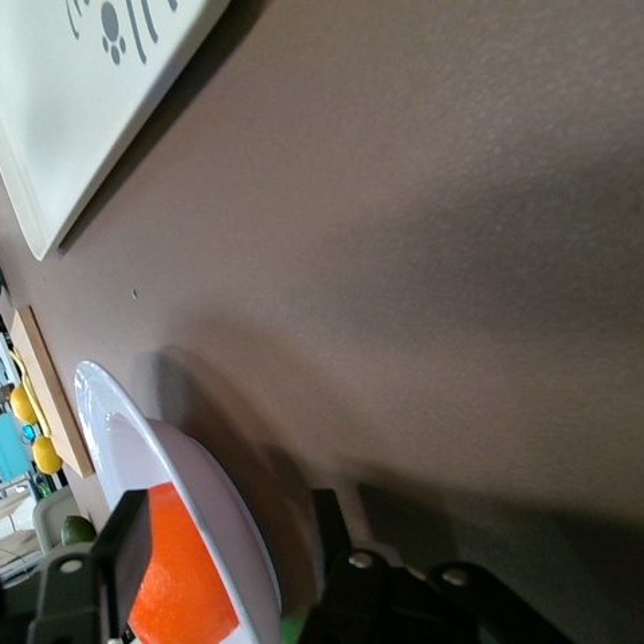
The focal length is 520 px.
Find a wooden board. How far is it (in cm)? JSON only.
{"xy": [67, 439], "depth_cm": 69.6}
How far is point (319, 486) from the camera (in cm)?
16.9
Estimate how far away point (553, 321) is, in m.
0.08
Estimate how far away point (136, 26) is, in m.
0.16
